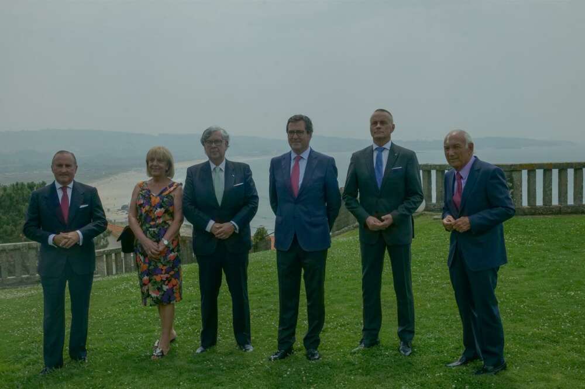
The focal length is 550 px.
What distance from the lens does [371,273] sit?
239 inches

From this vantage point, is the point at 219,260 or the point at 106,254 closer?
the point at 219,260

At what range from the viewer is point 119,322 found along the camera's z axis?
8.28 meters

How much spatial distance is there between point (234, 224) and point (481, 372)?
2943 millimetres

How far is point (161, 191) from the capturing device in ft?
20.2

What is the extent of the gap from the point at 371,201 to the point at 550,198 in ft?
33.1

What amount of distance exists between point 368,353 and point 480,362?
3.82ft

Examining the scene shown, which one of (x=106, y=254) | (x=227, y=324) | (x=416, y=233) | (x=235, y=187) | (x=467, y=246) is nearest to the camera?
(x=467, y=246)

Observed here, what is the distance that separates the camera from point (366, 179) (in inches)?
237

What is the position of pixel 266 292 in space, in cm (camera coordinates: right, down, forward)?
(-46, 171, 961)

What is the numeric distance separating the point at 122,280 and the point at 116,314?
3.24 meters

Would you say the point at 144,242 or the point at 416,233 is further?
the point at 416,233

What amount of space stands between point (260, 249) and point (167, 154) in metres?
13.4

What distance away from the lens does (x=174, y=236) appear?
6.15 metres

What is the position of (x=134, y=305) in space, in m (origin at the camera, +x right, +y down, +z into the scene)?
(-2.72, 1.91, 9.41)

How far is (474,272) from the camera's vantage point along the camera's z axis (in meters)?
5.25

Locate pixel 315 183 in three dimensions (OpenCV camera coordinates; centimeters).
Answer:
(25, -11, 594)

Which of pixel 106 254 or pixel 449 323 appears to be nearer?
pixel 449 323

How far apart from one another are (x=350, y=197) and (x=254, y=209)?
111cm

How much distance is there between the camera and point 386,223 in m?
5.80

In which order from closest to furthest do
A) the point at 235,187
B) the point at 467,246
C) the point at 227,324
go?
1. the point at 467,246
2. the point at 235,187
3. the point at 227,324

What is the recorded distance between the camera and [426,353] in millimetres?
5977

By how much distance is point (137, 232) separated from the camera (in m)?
6.08
